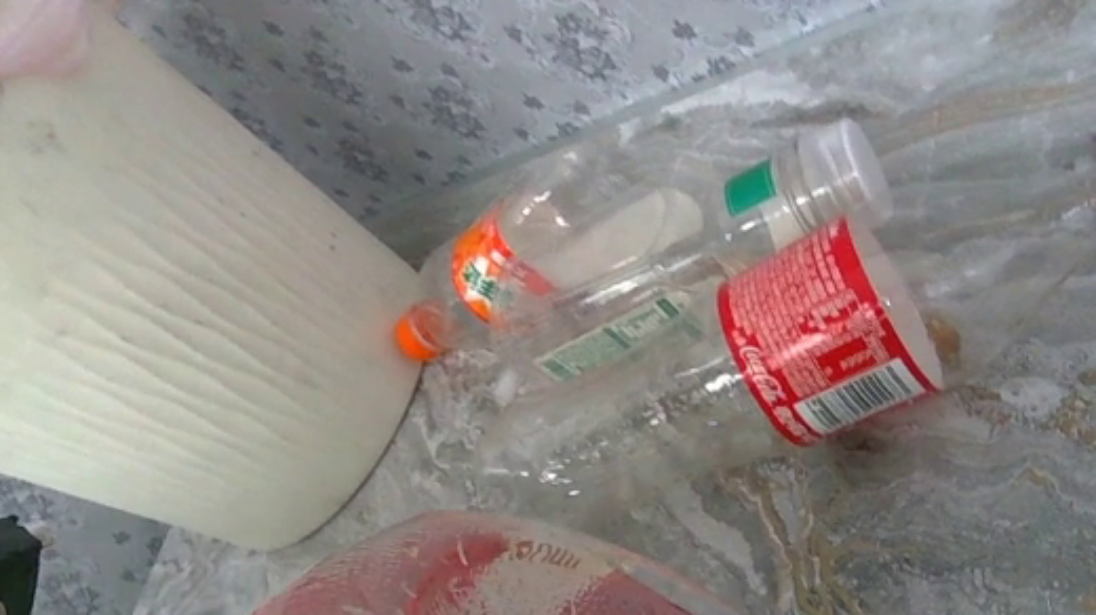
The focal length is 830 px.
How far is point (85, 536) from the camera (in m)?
0.680
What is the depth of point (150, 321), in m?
0.385
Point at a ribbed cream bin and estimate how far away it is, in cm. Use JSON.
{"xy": [131, 319], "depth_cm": 38.0}
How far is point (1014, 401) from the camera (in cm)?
24.8
